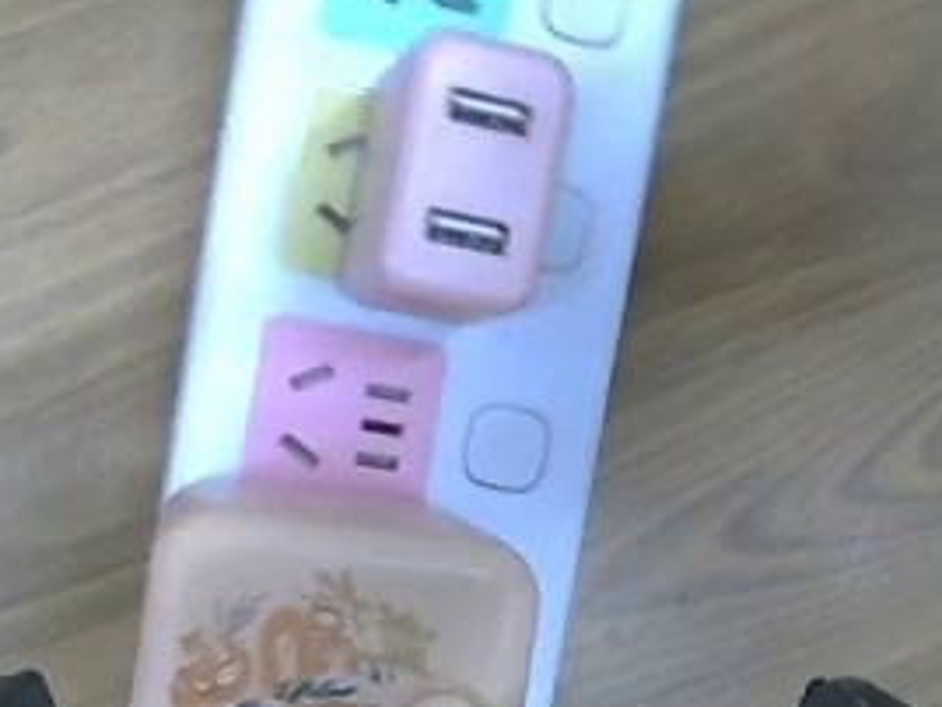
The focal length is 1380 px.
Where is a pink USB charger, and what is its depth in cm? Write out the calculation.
Location: (467, 176)
Endpoints: (434, 318), (485, 39)
Apparent size = √((485 − 434)² + (318 − 39)²) = 284 px
Physical size ≈ 4.1 cm
Distance = focal length × physical size ÷ apparent size = 1380 × 4.1 ÷ 284 = 19.9 cm
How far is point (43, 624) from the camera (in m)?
0.270
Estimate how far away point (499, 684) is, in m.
0.198
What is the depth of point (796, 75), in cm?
29.2
